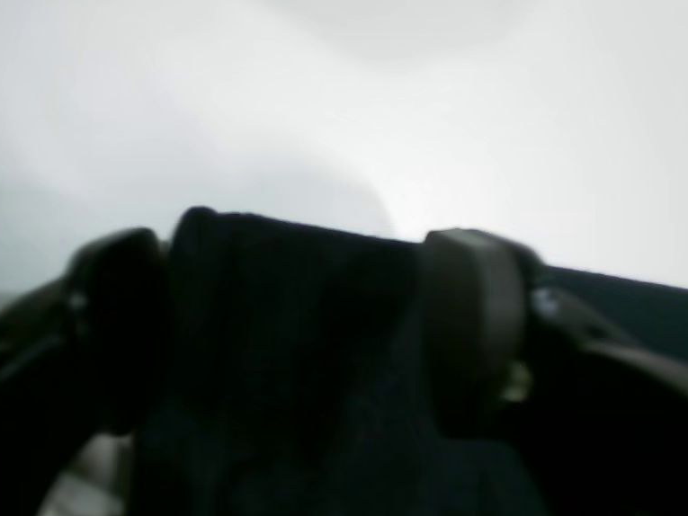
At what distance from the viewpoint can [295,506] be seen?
0.131 metres

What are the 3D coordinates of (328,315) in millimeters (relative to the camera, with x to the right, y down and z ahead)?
(-4, 15, 130)

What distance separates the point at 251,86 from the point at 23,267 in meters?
0.071

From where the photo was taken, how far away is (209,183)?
0.121 metres

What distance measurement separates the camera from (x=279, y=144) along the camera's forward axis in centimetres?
12.5

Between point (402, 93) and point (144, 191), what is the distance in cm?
7.2

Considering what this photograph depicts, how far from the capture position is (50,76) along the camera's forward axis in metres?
0.112

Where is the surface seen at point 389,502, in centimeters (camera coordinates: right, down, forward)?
(1.3, 6.9, 13.9)

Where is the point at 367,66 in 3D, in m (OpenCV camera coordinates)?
(0.006, -0.051, 0.131)

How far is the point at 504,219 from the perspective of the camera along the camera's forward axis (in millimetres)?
140

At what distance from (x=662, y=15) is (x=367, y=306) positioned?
12.3 cm

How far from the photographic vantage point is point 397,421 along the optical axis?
0.138m

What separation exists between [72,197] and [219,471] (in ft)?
0.258

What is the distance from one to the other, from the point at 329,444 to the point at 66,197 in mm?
93

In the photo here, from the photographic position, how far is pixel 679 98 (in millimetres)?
154

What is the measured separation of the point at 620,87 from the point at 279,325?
12.0 centimetres

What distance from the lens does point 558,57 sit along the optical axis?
0.144 metres

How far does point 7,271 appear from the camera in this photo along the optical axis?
0.358ft
